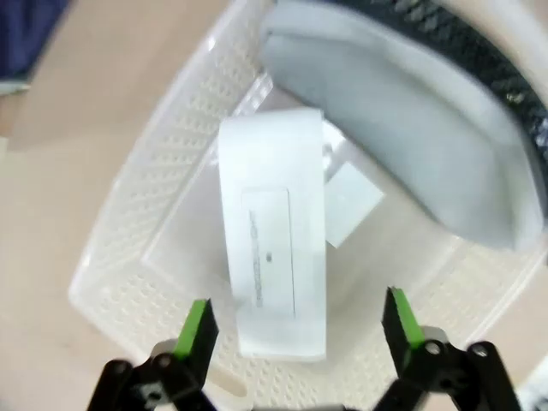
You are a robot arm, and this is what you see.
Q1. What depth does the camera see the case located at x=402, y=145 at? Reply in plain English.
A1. The distance from the camera to the case located at x=402, y=145 is 162 millimetres.

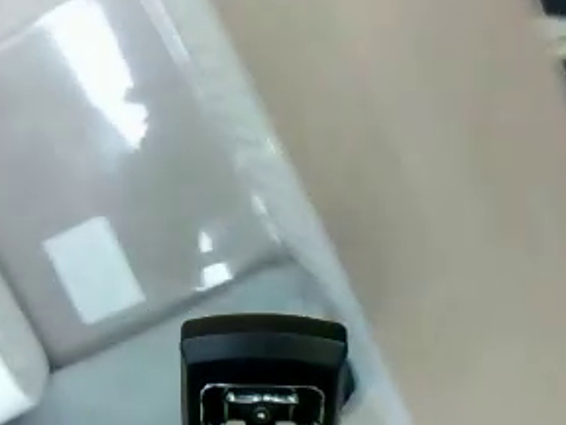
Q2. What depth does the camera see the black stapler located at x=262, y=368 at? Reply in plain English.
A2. The distance from the camera to the black stapler located at x=262, y=368 is 129 millimetres.

